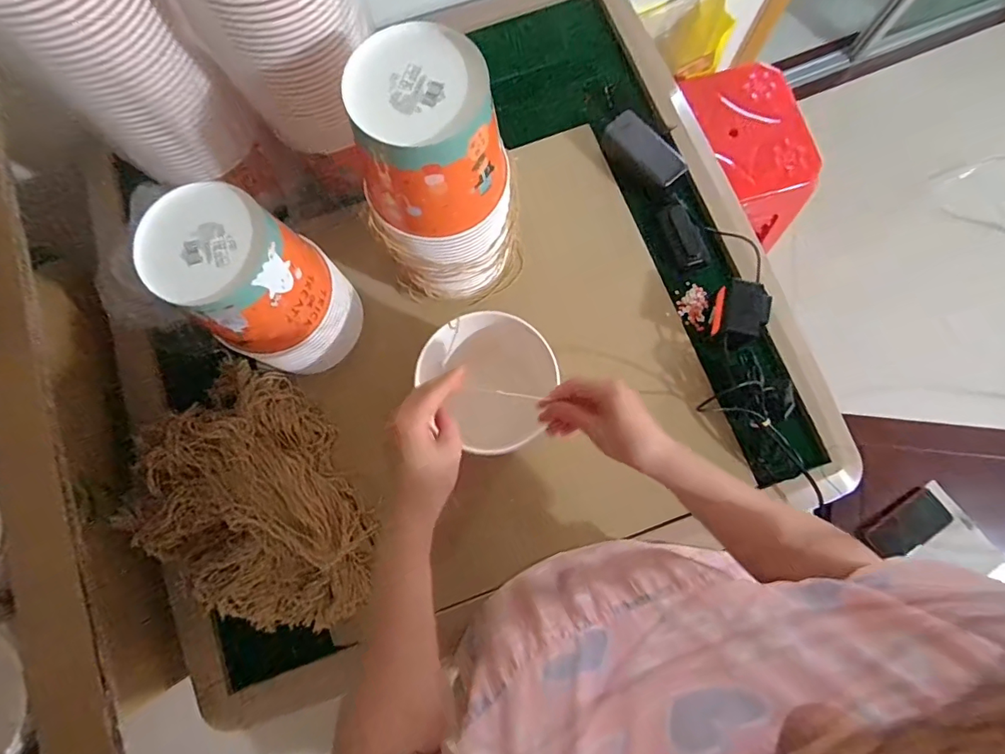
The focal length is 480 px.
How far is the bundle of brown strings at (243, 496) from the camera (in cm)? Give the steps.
Edge pixels: (168, 413), (357, 612)
Real size across the view ~ 35.0 cm
Size in pixels = sqrt((357 - 168)**2 + (612 - 413)**2) = 274 px
Depth = focal length * real size / size in pixels = 480 * 35.0 / 274 = 61.3 cm
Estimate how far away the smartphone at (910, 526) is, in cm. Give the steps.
Edge pixels: (871, 548), (940, 500)
Real size across the view ~ 16.9 cm
Size in pixels = sqrt((940 - 871)**2 + (548 - 500)**2) = 84 px
Depth = focal length * real size / size in pixels = 480 * 16.9 / 84 = 96.6 cm
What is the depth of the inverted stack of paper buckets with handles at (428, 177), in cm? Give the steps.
Edge pixels: (406, 22), (465, 299)
Real size across the view ~ 33.2 cm
Size in pixels = sqrt((465 - 406)**2 + (299 - 22)**2) = 283 px
Depth = focal length * real size / size in pixels = 480 * 33.2 / 283 = 56.3 cm
